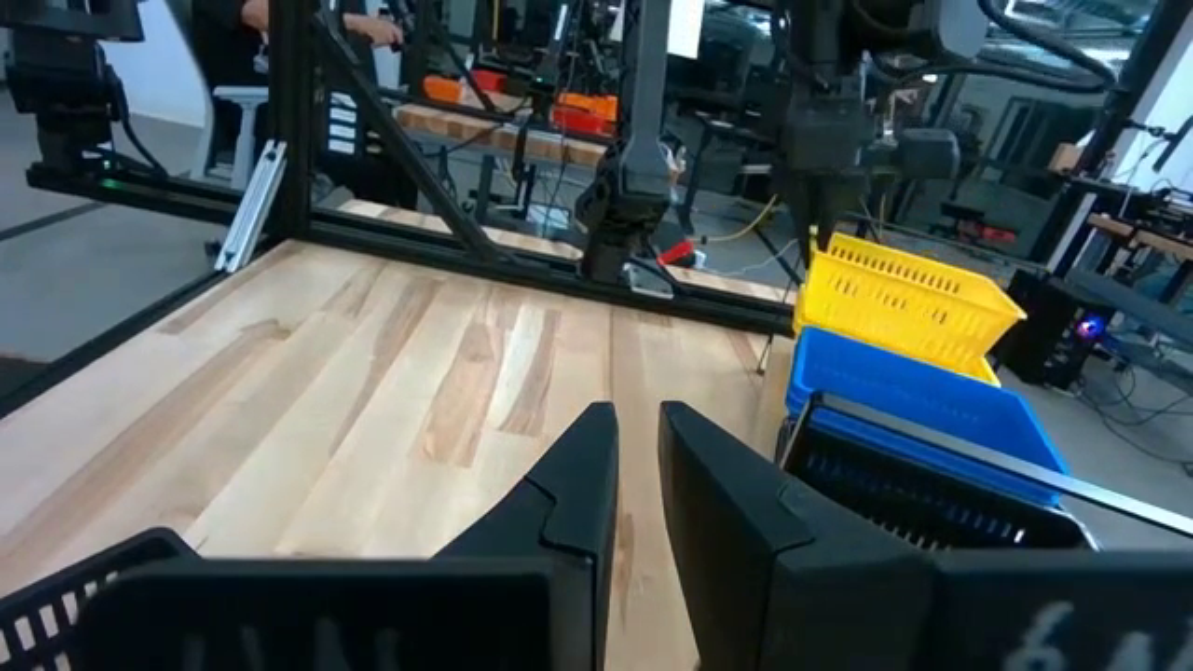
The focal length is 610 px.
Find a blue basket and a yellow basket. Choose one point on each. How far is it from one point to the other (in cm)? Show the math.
Blue basket: pixel (847, 369), depth ≈ 42.1 cm
Yellow basket: pixel (901, 301), depth ≈ 48.9 cm
Gap in the image plane ≈ 8.9 cm
Depth gap = 48.9 − 42.1 = 6.8 cm
Total distance = √(gap in the image plane² + depth gap²) = √(8.9² + 6.8²) = 11.2 cm
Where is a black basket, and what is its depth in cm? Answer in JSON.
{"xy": [40, 608], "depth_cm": 21.8}
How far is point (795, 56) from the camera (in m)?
0.436
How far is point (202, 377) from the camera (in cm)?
42.3
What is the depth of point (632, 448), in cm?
45.9
